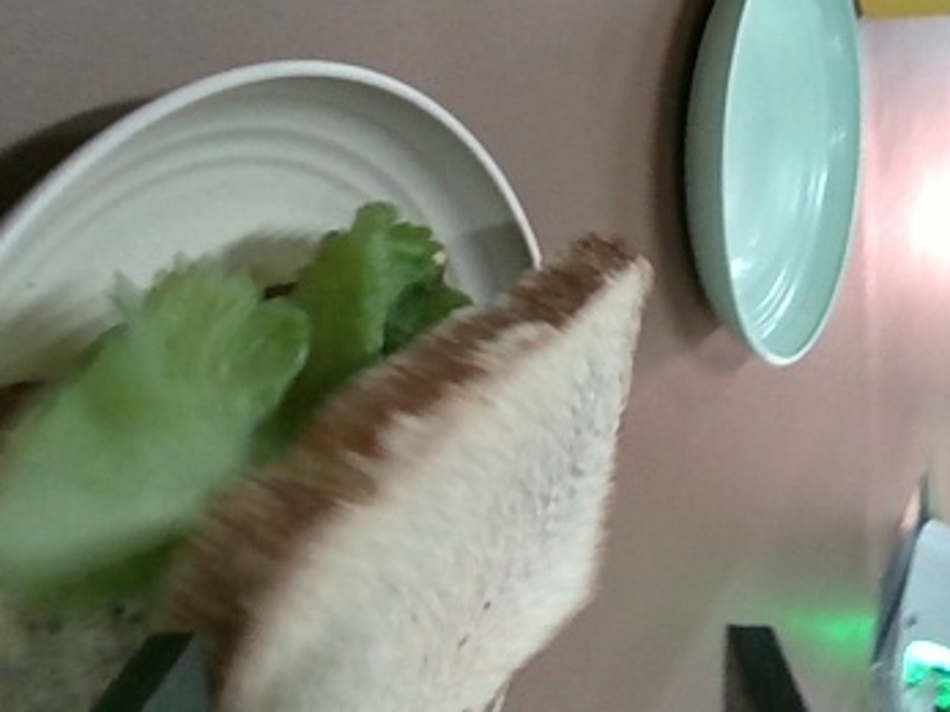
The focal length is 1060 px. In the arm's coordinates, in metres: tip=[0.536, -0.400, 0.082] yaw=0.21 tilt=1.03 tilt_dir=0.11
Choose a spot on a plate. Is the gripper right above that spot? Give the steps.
Plate: at (258, 157)
Spot straight below the gripper: (344, 623)
Offset right in the picture ≈ 0.042 m, ignoring height (the point only appears left of the landing spot because of the viewpoint)
Offset up in the picture ≈ 0.073 m
Picture right, in the arm's axes = (cos(yaw), sin(yaw)) = (cos(0.21), sin(0.21)) = (0.978, 0.208)
Picture up, in the arm's axes = (-sin(yaw), cos(yaw)) = (-0.208, 0.978)
Move = offset right · picture right + offset up · picture up = 0.042 · (0.978, 0.208) + 0.073 · (-0.208, 0.978) = (0.026, 0.080) m
New position = tip + move = (0.536, -0.400) + (0.026, 0.080) = (0.562, -0.320) m
Length of the move = √(0.026² + 0.080²) = 0.084 m
Lined up (within 0.02 m)? 0.084 ≥ 0.02, so no
